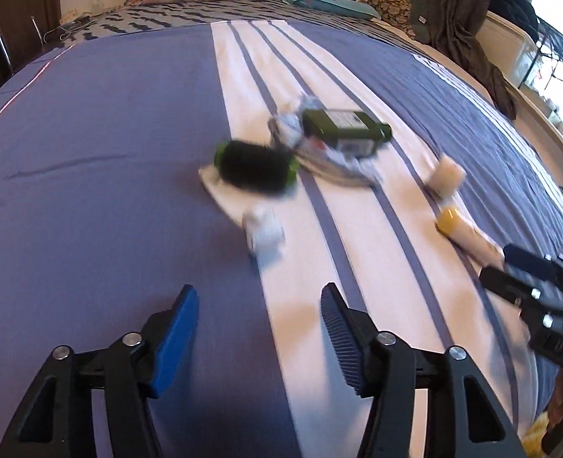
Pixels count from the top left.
Give me the range from the camera to the dark green bottle near (x=344, y=128). I'd estimate 18.1 centimeters.
How far is the dark green bottle near (x=344, y=128) to point (x=328, y=212)? Looks like 7.0 centimeters.
Who is nearer to the camera, point (x=352, y=115) or the small crumpled white paper near (x=263, y=232)? That would be the small crumpled white paper near (x=263, y=232).
distance camera point (x=381, y=277) 14.1 centimeters.
which is deeper point (x=139, y=301) or point (x=150, y=156) Point (x=150, y=156) is further.
Depth to point (x=328, y=212), please. It's about 16.3 centimeters away.
From where this photo was taken, how far away is point (x=224, y=193)? Looks like 15.7 centimeters.
Point (x=440, y=209) — depth? 18.4 centimeters.
